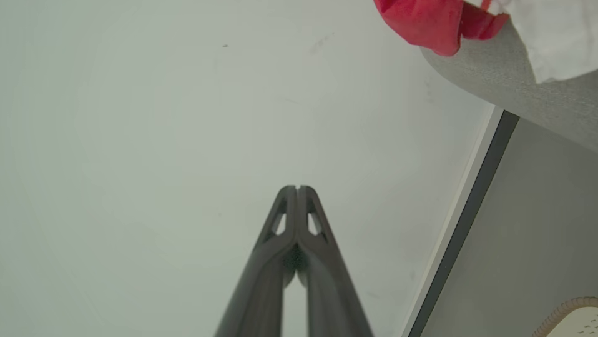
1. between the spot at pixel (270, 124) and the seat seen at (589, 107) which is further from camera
the spot at pixel (270, 124)
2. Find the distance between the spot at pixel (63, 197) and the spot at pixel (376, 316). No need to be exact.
31 inches
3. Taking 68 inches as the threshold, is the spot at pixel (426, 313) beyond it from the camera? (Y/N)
N
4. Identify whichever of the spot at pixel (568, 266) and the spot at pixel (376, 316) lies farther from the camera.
the spot at pixel (376, 316)
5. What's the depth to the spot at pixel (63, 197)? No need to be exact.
25 inches
